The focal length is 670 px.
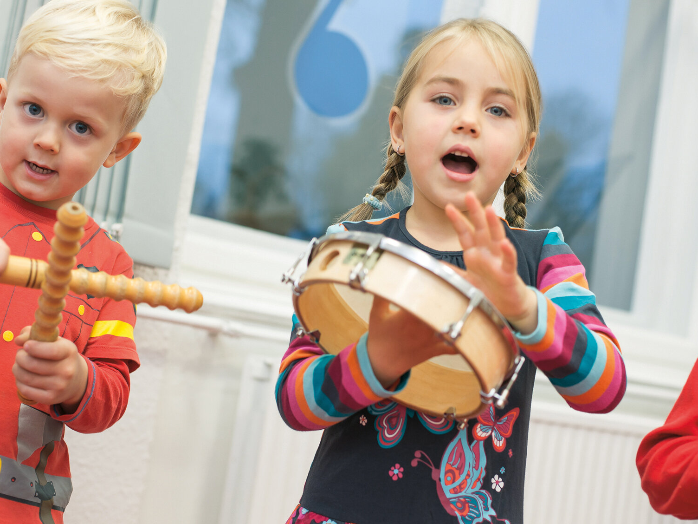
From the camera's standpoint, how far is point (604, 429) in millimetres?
1723

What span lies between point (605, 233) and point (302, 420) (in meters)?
1.81

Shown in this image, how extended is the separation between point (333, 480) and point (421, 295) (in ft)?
1.14

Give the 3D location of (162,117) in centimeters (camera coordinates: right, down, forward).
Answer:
(-39, -30, 140)

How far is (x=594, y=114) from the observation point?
229 cm

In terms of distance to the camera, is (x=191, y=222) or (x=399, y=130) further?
(x=191, y=222)

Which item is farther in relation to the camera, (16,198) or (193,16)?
(193,16)

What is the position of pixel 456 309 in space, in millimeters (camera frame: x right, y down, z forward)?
(101, 44, 627)

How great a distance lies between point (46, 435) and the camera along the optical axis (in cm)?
86

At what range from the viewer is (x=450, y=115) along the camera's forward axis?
927 millimetres

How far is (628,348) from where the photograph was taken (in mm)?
2097

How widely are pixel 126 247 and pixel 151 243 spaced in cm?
5

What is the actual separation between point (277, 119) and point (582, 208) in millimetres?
1111

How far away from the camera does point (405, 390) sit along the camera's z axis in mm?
828

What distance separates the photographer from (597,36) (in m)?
2.27

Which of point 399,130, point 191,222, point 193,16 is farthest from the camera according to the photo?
point 191,222

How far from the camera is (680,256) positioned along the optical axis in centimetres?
228

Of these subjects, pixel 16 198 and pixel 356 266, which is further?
pixel 16 198

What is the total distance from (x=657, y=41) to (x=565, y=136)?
52 centimetres

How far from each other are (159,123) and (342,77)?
0.73 meters

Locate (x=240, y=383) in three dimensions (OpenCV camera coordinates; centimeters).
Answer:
(-25, 28, 154)

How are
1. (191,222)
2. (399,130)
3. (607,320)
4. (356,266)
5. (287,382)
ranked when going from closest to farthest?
1. (356,266)
2. (287,382)
3. (399,130)
4. (191,222)
5. (607,320)

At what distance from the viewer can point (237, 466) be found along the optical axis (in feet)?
4.85
